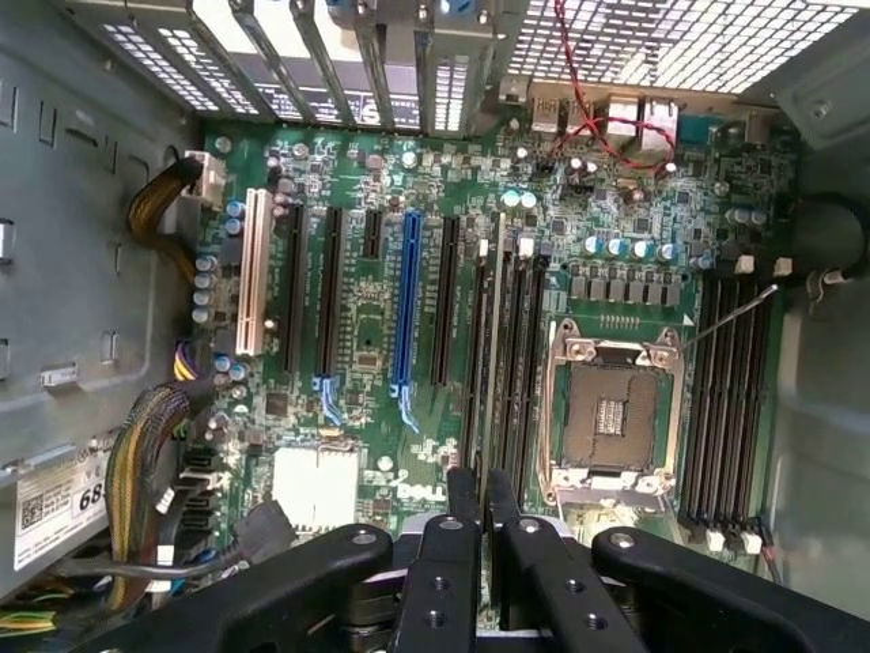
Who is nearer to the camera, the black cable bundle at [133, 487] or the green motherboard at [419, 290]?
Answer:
black cable bundle
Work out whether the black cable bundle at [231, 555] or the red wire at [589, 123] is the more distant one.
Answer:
red wire
